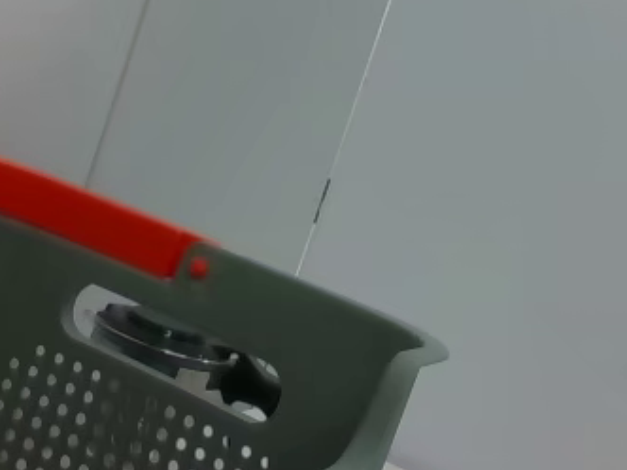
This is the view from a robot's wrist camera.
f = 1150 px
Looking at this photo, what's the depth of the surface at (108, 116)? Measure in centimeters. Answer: 68
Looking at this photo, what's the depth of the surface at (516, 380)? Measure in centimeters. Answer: 95
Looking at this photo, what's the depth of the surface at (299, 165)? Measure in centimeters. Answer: 95
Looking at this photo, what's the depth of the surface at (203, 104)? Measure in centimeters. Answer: 77
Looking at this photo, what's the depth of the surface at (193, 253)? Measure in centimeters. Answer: 50
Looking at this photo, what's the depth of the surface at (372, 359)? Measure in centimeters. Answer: 45
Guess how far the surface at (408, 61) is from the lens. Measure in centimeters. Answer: 98
